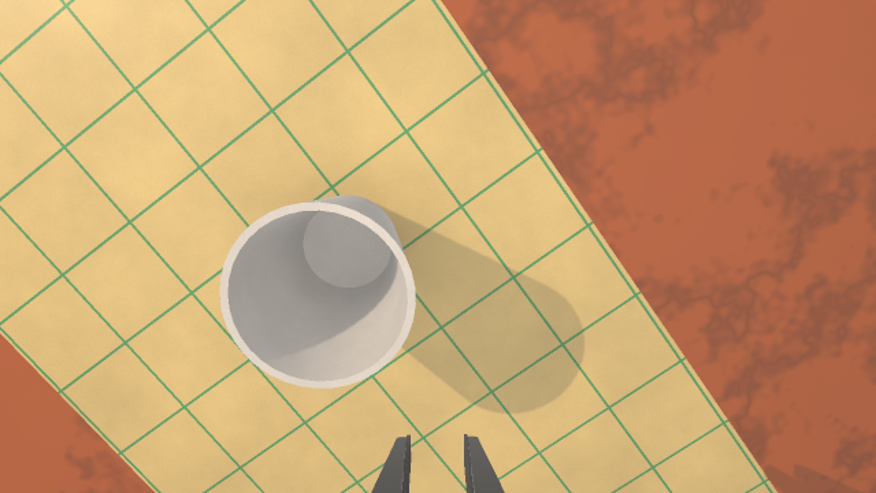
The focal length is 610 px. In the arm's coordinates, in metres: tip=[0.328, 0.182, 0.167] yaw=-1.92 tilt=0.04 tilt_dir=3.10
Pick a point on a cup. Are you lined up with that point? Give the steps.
Cup: pixel (319, 292)
Where the gripper would land: (431, 250)
Error right in the picture ≈ -0.056 m
Error up in the picture ≈ -0.016 m
Picture right, in the arm's axes = (cos(yaw), sin(yaw)) = (cos(-1.92), sin(-1.92)) = (-0.342, -0.940)
Picture up, in the arm's axes = (-sin(yaw), cos(yaw)) = (0.940, -0.342)
Move = error right × picture right + error up × picture up = -0.056 × (-0.342, -0.940) + (-0.016) × (0.940, -0.342) = (0.004, 0.058) m
Goal = tip + move = (0.328, 0.182) + (0.004, 0.058) = (0.332, 0.240) m
Length of the move = √(0.004² + 0.058²) = 0.058 m
Lined up (within 0.02 m)? 0.058 ≥ 0.02, so no
